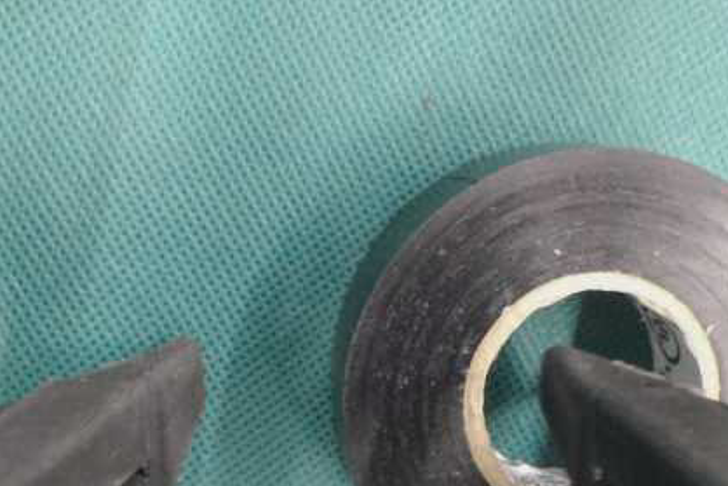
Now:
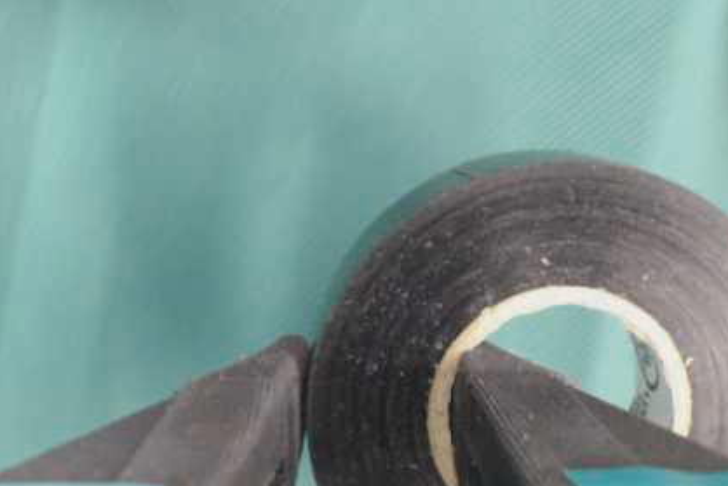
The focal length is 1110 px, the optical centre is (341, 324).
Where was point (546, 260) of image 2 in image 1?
moved
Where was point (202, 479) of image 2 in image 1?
on the gripper
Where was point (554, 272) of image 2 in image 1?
moved
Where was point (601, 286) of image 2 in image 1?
moved
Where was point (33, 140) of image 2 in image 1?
out of view
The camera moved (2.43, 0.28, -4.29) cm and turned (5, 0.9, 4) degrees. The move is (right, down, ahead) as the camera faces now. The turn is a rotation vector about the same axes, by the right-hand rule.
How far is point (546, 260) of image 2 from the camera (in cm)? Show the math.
Match in image 1: it moved, so can't triangulate
Depth by eye: about 13.6 cm
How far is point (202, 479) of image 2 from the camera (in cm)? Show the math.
Match in image 1: it moves with the camera, so can't triangulate
Depth by eye: about 9.3 cm
